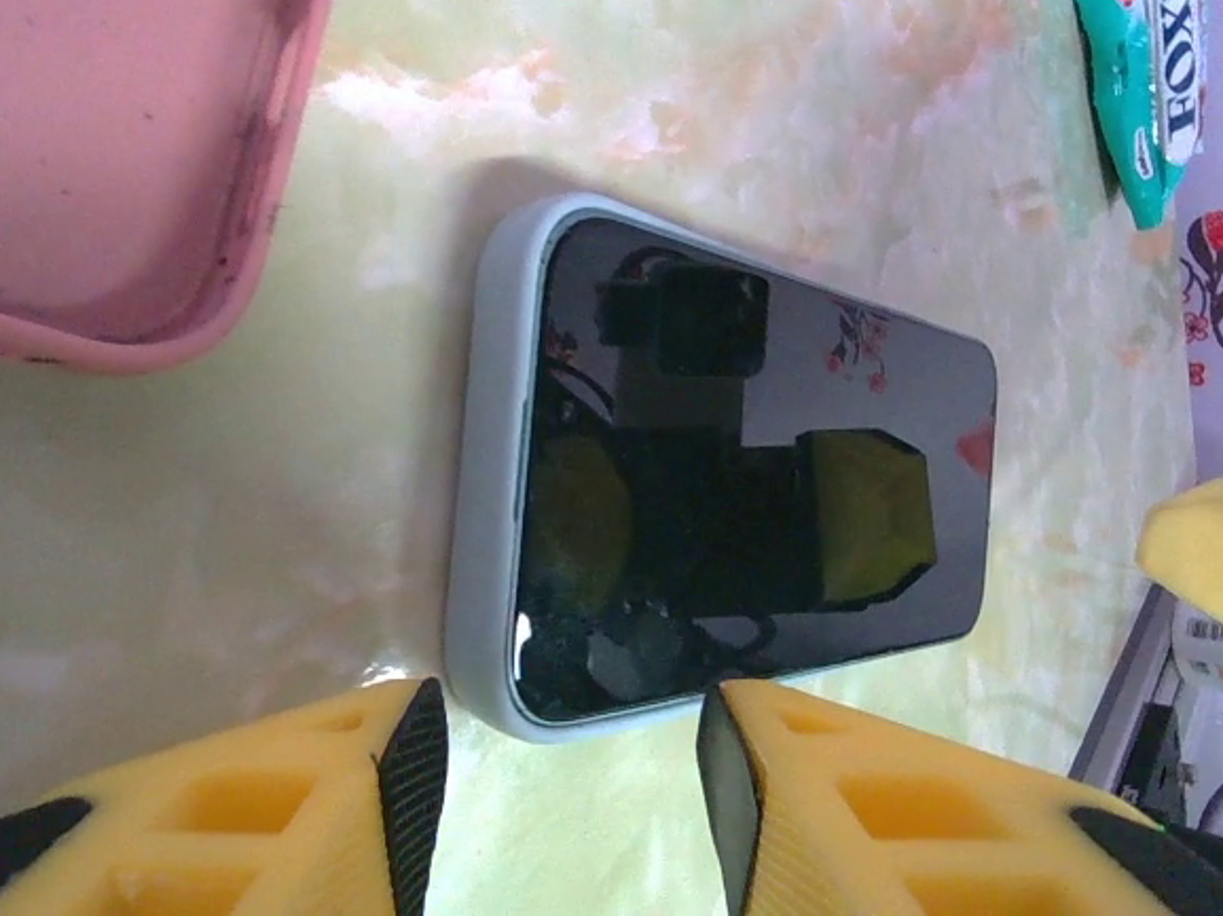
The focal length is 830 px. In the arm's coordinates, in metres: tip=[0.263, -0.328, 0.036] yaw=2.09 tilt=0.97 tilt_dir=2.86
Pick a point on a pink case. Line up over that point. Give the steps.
Pink case: at (102, 64)
Where the gripper would land: (501, 651)
Error right in the picture ~ -0.048 m
Error up in the picture ~ 0.061 m
Picture right, in the arm's axes = (cos(yaw), sin(yaw)) = (cos(2.09), sin(2.09)) = (-0.496, 0.868)
Picture up, in the arm's axes = (-sin(yaw), cos(yaw)) = (-0.868, -0.496)
Move = error right * picture right + error up * picture up = -0.048 * (-0.496, 0.868) + 0.061 * (-0.868, -0.496) = (-0.029, -0.072) m
Goal = tip + move = (0.263, -0.328) + (-0.029, -0.072) = (0.234, -0.400) m
Length of the move = sqrt((-0.029)**2 + (-0.072)**2) = 0.078 m
Lined up before moving (within 0.02 m)? 0.078 >= 0.02, so no
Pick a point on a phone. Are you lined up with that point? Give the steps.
Phone: at (726, 460)
Where the gripper would land: (501, 651)
Error right in the picture ~ 0.043 m
Error up in the picture ~ 0.025 m
Picture right, in the arm's axes = (cos(yaw), sin(yaw)) = (cos(2.09), sin(2.09)) = (-0.496, 0.868)
Picture up, in the arm's axes = (-sin(yaw), cos(yaw)) = (-0.868, -0.496)
Move = error right * picture right + error up * picture up = 0.043 * (-0.496, 0.868) + 0.025 * (-0.868, -0.496) = (-0.043, 0.025) m
Goal = tip + move = (0.263, -0.328) + (-0.043, 0.025) = (0.220, -0.303) m
Length of the move = sqrt((-0.043)**2 + 0.025**2) = 0.050 m
Lined up (within 0.02 m)? 0.050 >= 0.02, so no
